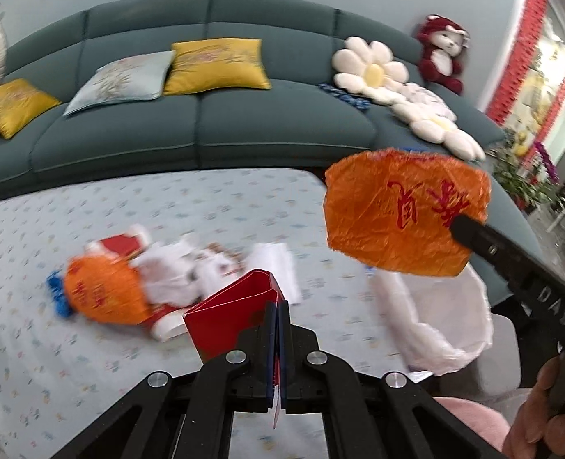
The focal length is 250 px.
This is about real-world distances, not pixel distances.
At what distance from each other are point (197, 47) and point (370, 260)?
1.20 m

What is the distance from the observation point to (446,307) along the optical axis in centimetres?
45.1

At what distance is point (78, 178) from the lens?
27.40 inches

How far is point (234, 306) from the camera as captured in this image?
0.12 m

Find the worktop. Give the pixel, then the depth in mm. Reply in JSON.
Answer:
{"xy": [120, 386], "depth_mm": 207}

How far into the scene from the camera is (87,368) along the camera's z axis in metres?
0.21

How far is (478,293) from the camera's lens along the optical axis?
37.8 centimetres

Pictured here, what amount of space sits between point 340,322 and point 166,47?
136.1 centimetres

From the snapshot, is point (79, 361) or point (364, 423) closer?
point (364, 423)

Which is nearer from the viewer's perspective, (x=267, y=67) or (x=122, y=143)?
(x=122, y=143)

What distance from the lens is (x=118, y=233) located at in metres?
0.35

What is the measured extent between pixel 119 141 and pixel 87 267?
656mm

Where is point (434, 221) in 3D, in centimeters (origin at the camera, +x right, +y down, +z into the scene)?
(10.2, -0.6, 14.9)

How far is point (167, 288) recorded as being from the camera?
0.25m

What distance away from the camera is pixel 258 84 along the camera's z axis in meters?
0.89

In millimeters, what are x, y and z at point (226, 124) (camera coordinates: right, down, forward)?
(-184, -353, 782)

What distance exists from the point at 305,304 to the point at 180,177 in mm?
330

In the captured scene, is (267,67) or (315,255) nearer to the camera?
(315,255)
